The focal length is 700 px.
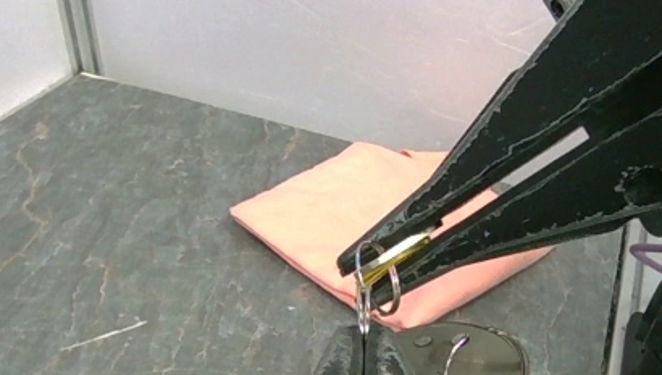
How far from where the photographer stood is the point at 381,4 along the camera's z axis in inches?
30.63

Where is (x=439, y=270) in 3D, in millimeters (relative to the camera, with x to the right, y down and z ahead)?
(26, 20, 165)

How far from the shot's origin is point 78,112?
0.86 metres

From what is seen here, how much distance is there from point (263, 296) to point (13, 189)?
0.30 metres

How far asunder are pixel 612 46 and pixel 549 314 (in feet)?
1.72

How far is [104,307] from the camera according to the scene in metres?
0.60

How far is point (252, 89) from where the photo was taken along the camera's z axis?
90.4 cm

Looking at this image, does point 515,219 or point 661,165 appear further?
point 515,219

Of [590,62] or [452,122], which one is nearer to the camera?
[590,62]

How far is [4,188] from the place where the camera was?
73.4 cm

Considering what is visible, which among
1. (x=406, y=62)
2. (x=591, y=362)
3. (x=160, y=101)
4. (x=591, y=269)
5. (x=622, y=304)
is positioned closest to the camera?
(x=591, y=362)

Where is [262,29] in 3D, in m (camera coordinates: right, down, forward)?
(-0.080, -0.184, 0.854)

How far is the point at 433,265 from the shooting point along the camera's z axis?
0.538 feet

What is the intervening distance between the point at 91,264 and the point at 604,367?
462mm

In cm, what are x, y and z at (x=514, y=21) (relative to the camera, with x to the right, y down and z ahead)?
(19.0, -17.0, 72.9)

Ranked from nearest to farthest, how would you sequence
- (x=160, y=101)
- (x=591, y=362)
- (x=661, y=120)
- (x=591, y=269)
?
(x=661, y=120), (x=591, y=362), (x=591, y=269), (x=160, y=101)

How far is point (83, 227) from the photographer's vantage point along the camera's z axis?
68.6 cm

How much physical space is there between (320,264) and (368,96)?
0.28m

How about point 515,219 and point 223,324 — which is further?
point 223,324

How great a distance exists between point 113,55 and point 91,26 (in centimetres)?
4.4

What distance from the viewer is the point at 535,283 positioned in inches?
25.23

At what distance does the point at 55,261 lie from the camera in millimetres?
644

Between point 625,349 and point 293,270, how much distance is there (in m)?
0.30
